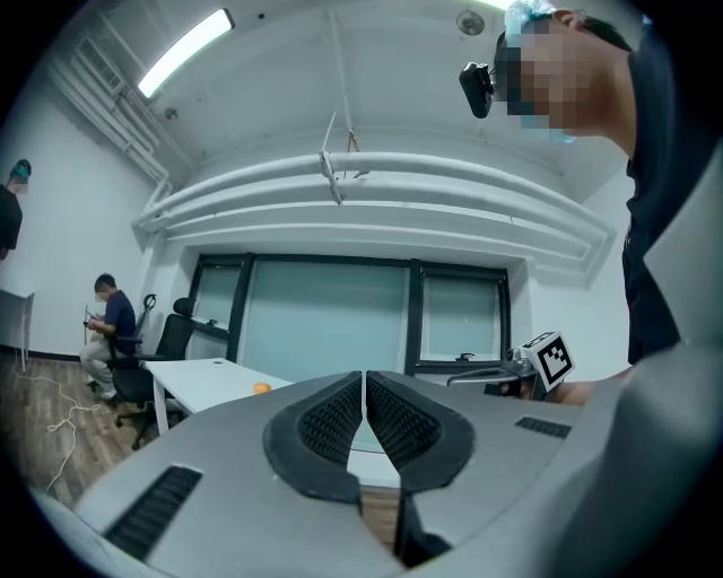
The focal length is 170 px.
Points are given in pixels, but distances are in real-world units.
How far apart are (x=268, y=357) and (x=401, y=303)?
4.523ft

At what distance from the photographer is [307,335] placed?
1.489 metres

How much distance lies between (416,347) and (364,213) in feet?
3.758

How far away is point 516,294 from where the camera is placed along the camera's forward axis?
1227 millimetres

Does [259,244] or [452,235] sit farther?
[259,244]

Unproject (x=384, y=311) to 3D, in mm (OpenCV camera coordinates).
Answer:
(191, 204, 1478)

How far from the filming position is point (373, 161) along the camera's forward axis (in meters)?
0.807

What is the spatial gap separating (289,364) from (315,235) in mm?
1185

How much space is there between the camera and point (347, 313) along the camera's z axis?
1.504 meters

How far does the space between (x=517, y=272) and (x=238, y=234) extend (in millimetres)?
2655

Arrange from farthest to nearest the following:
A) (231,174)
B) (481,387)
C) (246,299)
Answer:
1. (246,299)
2. (231,174)
3. (481,387)

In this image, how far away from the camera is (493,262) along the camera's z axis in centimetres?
129.7

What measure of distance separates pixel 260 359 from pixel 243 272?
0.926m

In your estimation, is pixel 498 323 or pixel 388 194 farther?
pixel 498 323

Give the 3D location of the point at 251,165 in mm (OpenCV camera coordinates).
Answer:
(-1328, -1464, 1555)

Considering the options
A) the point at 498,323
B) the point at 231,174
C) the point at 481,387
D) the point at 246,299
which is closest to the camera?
the point at 481,387

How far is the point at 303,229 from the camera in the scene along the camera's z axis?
4.441 feet

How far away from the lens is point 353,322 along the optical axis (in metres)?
1.481

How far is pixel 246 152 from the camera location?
1635mm

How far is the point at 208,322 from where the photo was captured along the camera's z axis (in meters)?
1.582

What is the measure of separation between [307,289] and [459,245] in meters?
1.380

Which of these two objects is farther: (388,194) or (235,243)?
(235,243)

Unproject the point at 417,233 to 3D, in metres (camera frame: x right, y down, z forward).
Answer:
(0.425, -0.429, 1.262)
